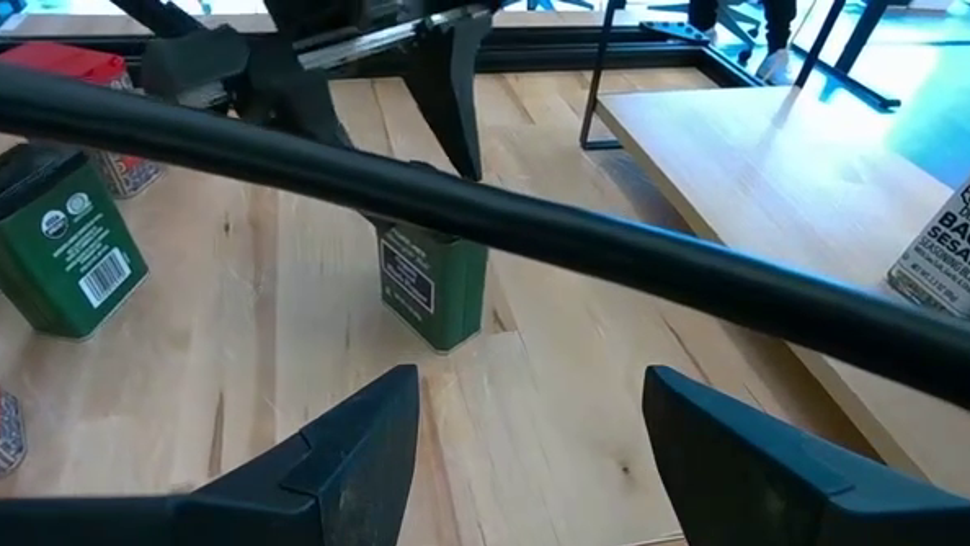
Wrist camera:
**Question:** Does the red lid miss out on being the more distant of it and the black bar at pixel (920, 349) from the lens?
**Answer:** no

**Question:** If a printer prints this photo starting from its bottom edge, which of the red lid or the black bar gets printed first?
**Answer:** the black bar

**Question:** In a depth image where larger numbers mean farther from the camera, which would have the smaller value, the red lid or the black bar?
**Answer:** the black bar

**Question:** Were the wrist camera rolled upside down about its lens axis, would the black bar show up to the left or right of the red lid?
**Answer:** left

**Question:** In a left-right mirrored copy of this photo, which side shows the black bar, right or left?
**Answer:** left

**Question:** If the hand sits mid-frame, which side of it, left or right, has more room to spare because of the red lid?
**Answer:** right

